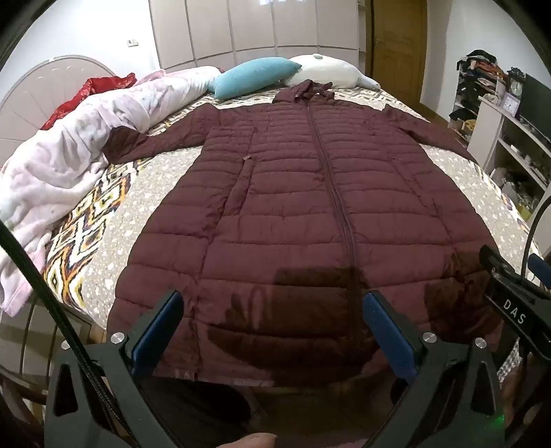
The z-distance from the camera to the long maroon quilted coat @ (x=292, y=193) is 28.7 centimeters.
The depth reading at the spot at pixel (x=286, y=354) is 16.5 centimeters.
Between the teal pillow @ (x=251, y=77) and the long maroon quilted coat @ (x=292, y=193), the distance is 78.8 centimeters.
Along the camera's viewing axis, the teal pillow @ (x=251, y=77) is 75.4 centimeters out.
